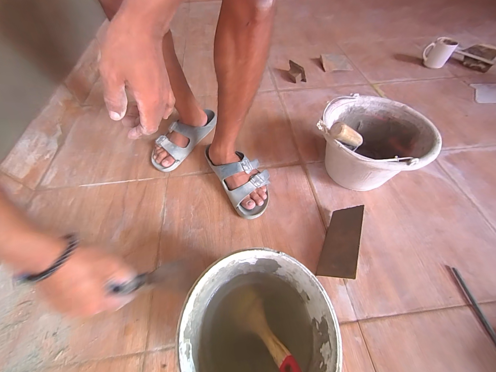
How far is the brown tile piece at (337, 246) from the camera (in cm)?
45.1
